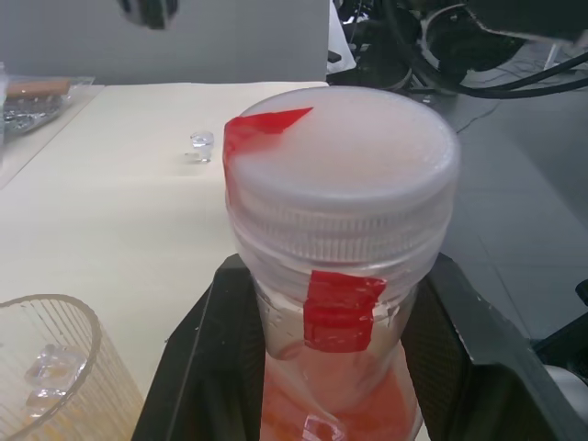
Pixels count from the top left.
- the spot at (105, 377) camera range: 5.8 in
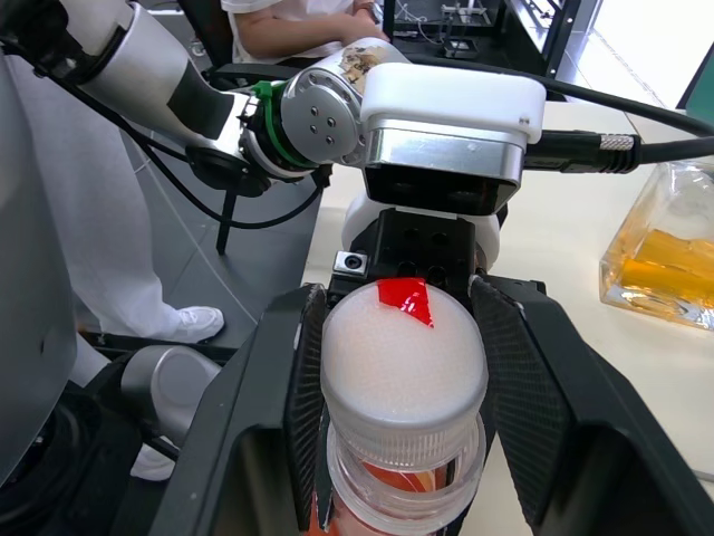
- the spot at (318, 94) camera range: 9.5 in
